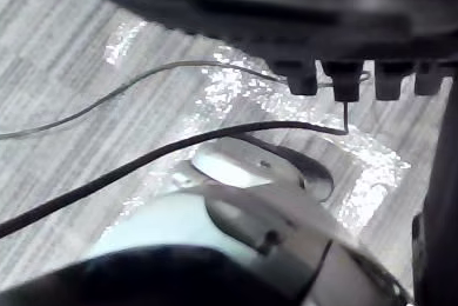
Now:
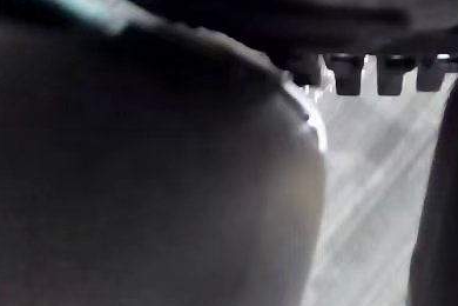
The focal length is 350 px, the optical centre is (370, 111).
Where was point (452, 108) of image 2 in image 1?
on the gripper
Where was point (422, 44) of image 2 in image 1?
on the gripper
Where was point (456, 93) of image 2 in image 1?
on the gripper
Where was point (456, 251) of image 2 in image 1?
on the gripper
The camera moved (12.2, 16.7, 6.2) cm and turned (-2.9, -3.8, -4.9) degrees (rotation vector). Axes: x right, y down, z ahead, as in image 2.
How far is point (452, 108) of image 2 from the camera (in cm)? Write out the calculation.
Same point in image 1: it moves with the camera, so can't triangulate
Depth ~ 6.4 cm
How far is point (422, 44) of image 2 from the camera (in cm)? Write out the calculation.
Same point in image 1: it moves with the camera, so can't triangulate
Depth ~ 6.6 cm
